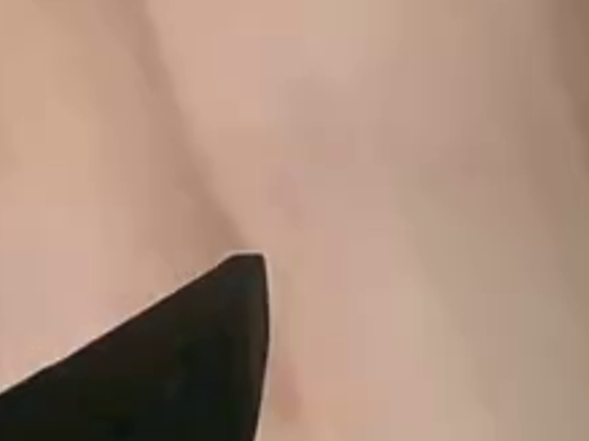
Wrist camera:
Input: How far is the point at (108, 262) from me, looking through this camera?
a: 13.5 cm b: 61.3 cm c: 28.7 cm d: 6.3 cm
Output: c
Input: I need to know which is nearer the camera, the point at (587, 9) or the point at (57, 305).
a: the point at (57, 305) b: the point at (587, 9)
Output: b
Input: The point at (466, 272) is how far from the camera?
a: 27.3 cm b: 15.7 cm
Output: a
